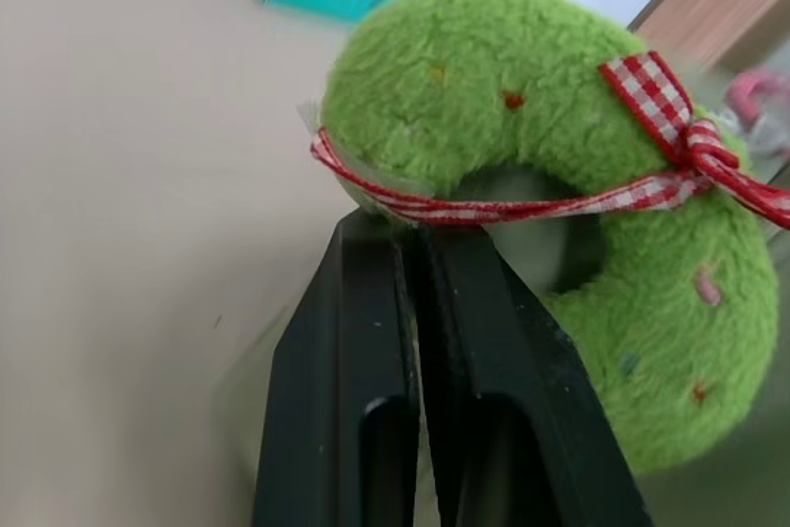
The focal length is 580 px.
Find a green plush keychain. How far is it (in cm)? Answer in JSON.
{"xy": [466, 79], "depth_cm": 9.1}
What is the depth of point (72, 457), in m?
0.140
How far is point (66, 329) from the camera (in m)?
0.166
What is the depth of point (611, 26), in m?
0.094
